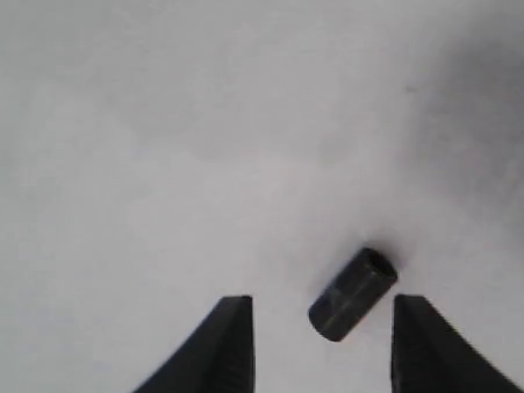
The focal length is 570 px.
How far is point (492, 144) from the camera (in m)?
0.21
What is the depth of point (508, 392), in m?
0.08
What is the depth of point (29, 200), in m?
0.25
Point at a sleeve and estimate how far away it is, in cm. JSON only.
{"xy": [351, 293], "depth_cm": 21.4}
